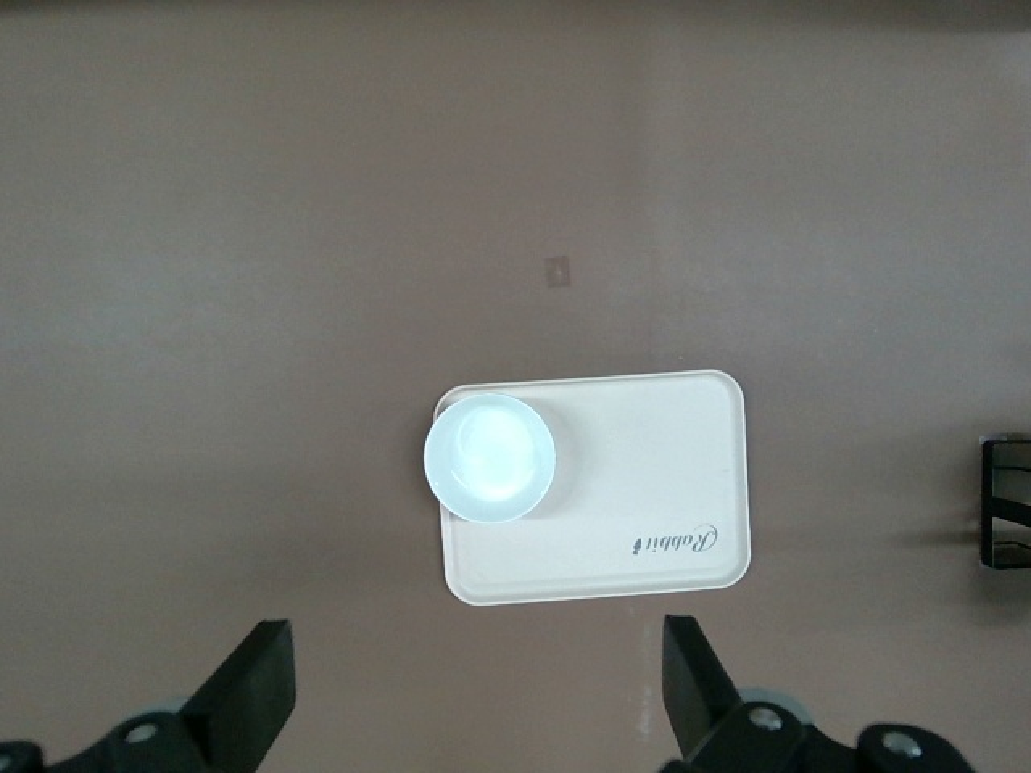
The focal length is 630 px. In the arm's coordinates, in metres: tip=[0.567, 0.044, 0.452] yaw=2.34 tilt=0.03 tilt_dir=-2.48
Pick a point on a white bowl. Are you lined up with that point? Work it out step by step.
White bowl: pixel (488, 454)
Where the gripper would land: (509, 432)
Offset right in the picture ≈ -0.019 m
Offset up in the picture ≈ -0.022 m
Picture right, in the arm's axes = (cos(yaw), sin(yaw)) = (cos(2.34), sin(2.34)) = (-0.696, 0.718)
Picture up, in the arm's axes = (-sin(yaw), cos(yaw)) = (-0.718, -0.696)
Move = offset right * picture right + offset up * picture up = -0.019 * (-0.696, 0.718) + (-0.022) * (-0.718, -0.696) = (0.029, 0.002) m
Goal = tip + move = (0.567, 0.044) + (0.029, 0.002) = (0.596, 0.046) m
Distance to move = sqrt(0.029^2 + 0.002^2) = 0.029 m
Lined up (within 0.02 m)? 0.029 >= 0.02, so no
